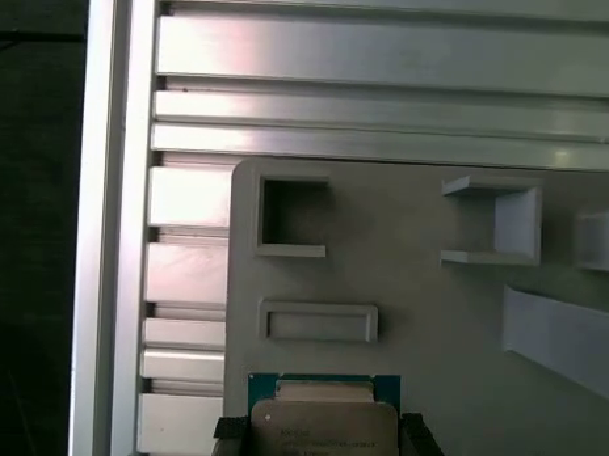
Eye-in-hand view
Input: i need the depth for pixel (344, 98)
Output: Roughly 27.6 centimeters from the viewpoint.
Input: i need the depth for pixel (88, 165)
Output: Roughly 27.1 centimeters from the viewpoint.
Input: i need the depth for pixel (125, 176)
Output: Roughly 27.3 centimeters from the viewpoint.
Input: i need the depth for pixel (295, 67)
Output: Roughly 27.4 centimeters from the viewpoint.
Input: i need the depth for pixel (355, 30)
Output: Roughly 27.5 centimeters from the viewpoint.
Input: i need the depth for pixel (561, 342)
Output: Roughly 21.5 centimeters from the viewpoint.
